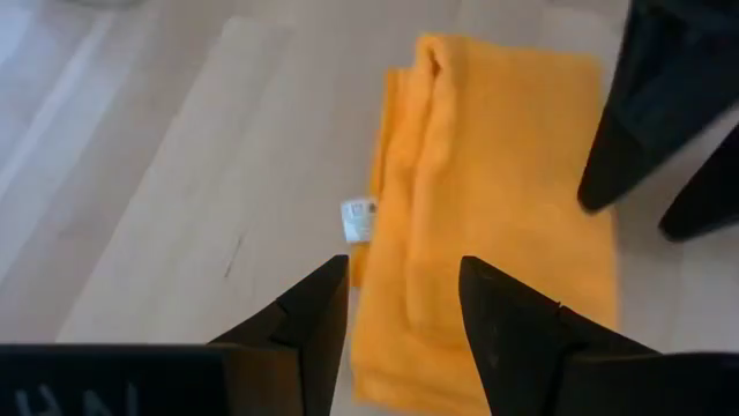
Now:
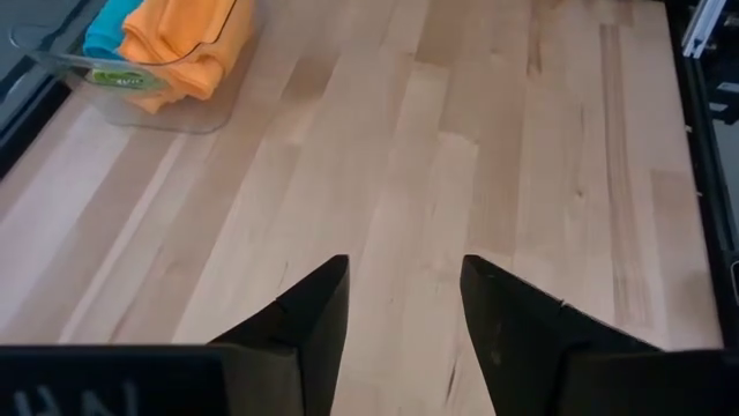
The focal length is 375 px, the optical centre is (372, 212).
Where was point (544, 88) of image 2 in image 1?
out of view
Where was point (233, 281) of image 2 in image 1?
[155, 257]
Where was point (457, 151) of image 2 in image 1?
[581, 36]
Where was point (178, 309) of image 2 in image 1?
[70, 295]
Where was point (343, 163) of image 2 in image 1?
[357, 56]
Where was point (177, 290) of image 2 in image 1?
[72, 264]
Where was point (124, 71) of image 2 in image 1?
out of view
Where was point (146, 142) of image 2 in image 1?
[56, 21]
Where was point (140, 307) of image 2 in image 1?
[18, 287]
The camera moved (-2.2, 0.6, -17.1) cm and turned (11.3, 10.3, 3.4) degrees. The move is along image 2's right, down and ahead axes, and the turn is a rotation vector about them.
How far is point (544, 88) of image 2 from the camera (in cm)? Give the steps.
Same point in image 1: out of view, so can't triangulate
Estimated depth ≈ 45.1 cm
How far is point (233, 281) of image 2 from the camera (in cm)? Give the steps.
Same point in image 1: (155, 257)
Lens distortion: small
Without the rotation = (155, 257) rotated by (-11.3, -10.3, -3.4) degrees = (44, 365)
Disparity in x = 44 − 233 = -189 px
Pixels from centre = 44 − 372 = -328 px
Depth = (focal length × move right − pixels from centre × move ahead) ÷ disparity = (375 × (-2.2) − (-328) × (-17.1)) ÷ (-189) = (-825 − 5608.8) ÷ (-189) = -6433.8 ÷ (-189) = 34.0 cm
